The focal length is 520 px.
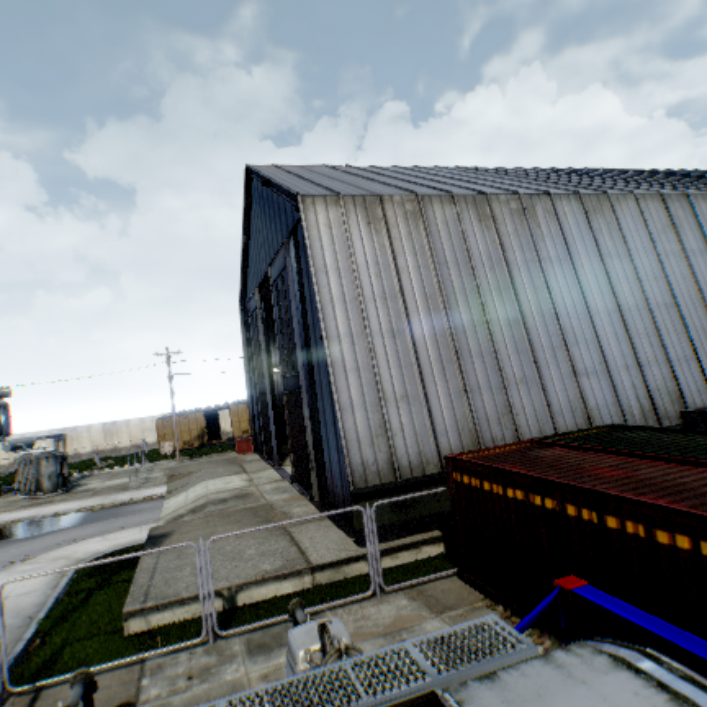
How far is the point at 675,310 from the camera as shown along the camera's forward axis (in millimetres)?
20236

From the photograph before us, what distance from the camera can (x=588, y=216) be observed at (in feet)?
66.9

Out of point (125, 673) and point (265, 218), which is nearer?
point (125, 673)

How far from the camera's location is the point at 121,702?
9576 mm

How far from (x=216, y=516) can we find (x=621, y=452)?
1525cm

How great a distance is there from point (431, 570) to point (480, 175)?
67.9 feet

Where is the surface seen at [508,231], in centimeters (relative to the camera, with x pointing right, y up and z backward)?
(581, 459, -1926)

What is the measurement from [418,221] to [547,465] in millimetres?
10502

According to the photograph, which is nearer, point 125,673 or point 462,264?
point 125,673

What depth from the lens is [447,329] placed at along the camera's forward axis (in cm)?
1733

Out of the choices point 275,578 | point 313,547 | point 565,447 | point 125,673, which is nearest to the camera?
point 125,673

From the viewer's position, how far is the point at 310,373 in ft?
63.1

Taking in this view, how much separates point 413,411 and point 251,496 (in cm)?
1066

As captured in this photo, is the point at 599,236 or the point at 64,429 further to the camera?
the point at 64,429

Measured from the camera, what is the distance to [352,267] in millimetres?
17126

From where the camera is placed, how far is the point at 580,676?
3.62 metres

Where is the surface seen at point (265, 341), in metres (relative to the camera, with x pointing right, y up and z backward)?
(-5.57, 0.86, -33.94)

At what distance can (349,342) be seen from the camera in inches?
641

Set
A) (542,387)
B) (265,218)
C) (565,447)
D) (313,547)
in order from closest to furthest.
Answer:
(565,447)
(313,547)
(542,387)
(265,218)

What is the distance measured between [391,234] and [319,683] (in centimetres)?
1546

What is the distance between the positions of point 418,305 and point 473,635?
44.7 ft

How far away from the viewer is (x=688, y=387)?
1924cm

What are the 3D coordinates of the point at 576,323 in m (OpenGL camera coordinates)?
(8.17, 1.14, -18.79)
